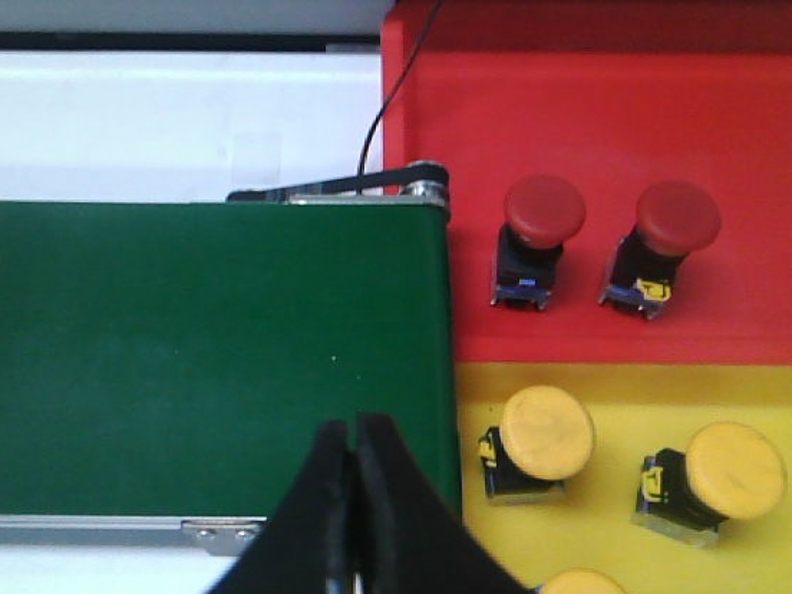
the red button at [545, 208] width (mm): 37
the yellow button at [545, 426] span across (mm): 36
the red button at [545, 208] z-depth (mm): 334
